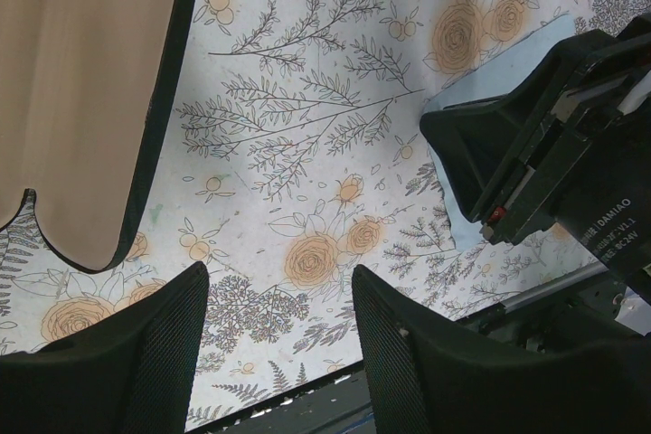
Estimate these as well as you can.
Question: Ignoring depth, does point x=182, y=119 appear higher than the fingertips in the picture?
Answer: Yes

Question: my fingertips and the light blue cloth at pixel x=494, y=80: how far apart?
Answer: Roughly 22.1 cm

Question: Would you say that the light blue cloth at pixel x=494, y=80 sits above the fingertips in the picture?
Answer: Yes

